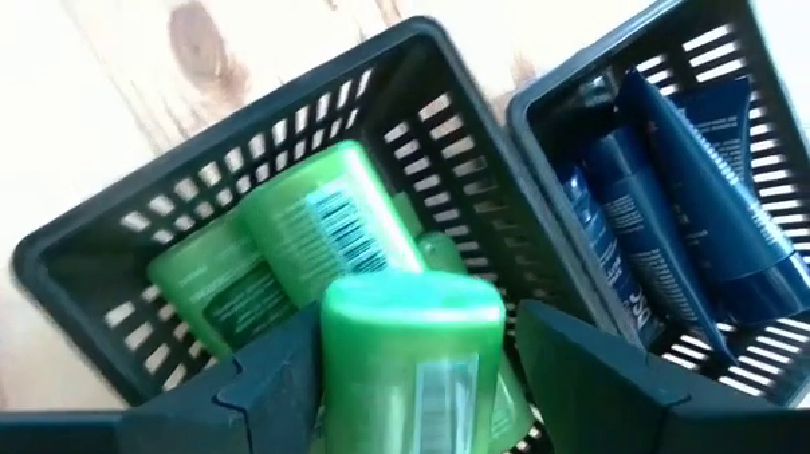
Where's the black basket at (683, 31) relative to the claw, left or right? Right
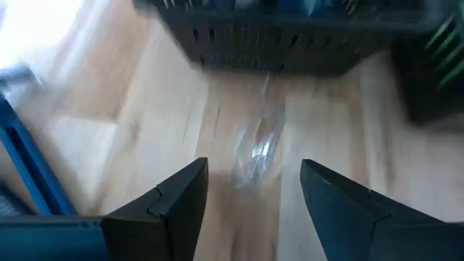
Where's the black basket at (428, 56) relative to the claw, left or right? Right
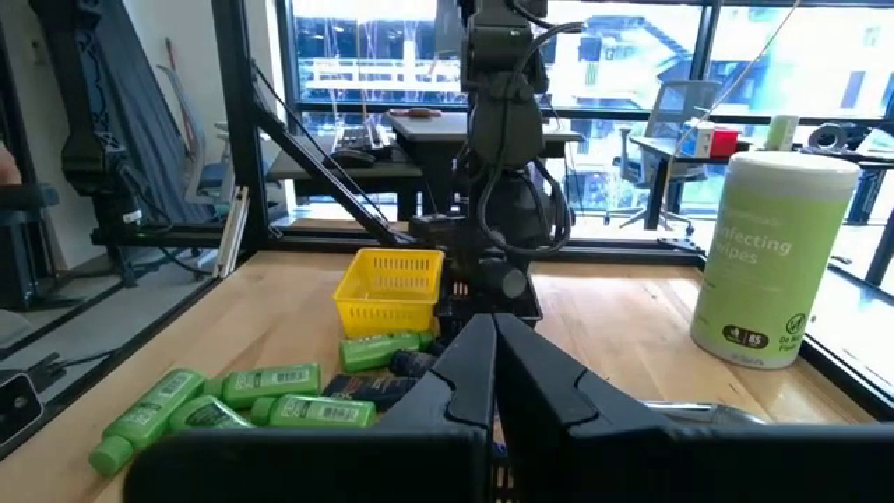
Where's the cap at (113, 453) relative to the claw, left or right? Left
